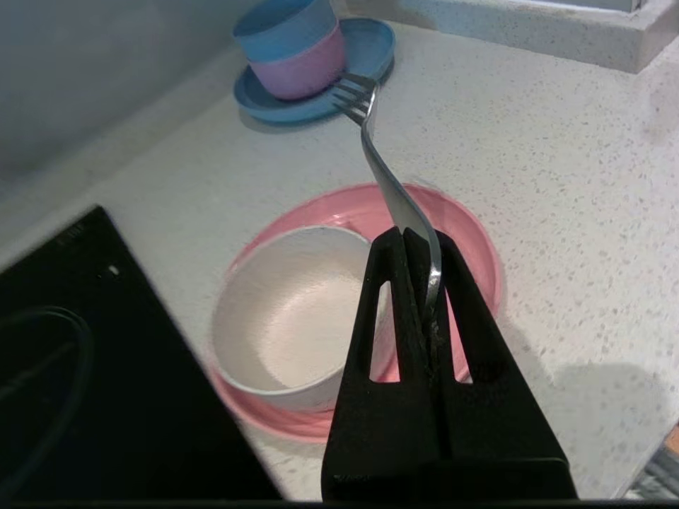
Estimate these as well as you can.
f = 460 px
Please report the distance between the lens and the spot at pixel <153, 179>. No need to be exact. It's roughly 21 inches from the lens.
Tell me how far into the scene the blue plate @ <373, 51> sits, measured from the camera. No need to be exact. It's 20 inches away.
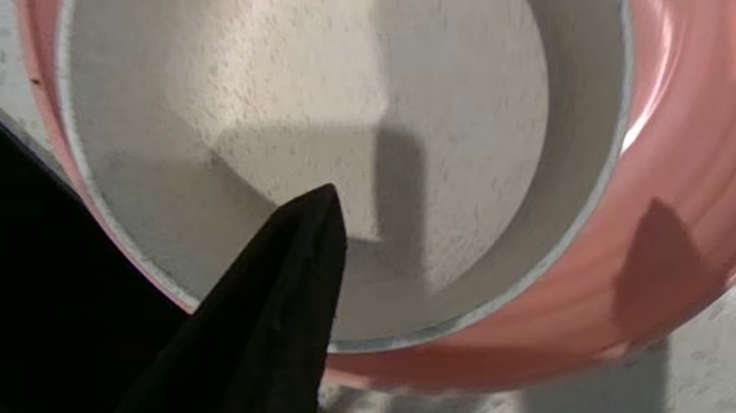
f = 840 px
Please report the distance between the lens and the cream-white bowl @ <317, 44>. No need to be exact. It's roughly 9 inches from the lens.
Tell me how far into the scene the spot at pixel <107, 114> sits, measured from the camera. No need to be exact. It's 8 inches away.
